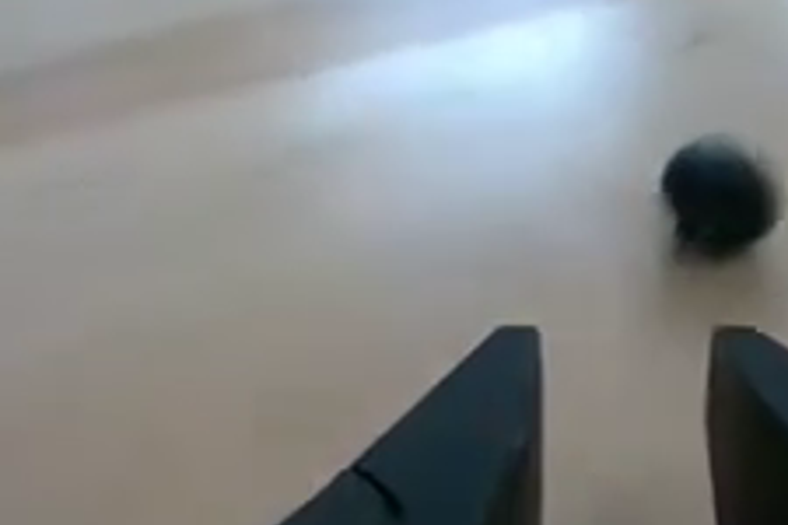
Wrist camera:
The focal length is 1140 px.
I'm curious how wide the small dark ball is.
About 1.3 cm.
